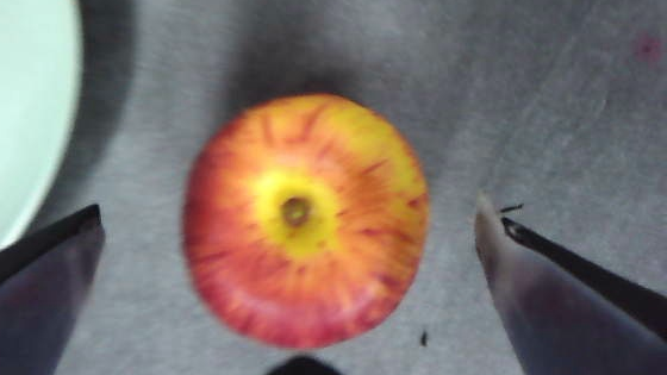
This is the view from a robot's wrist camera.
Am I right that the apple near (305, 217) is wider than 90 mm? No
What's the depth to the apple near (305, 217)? 13.8 cm
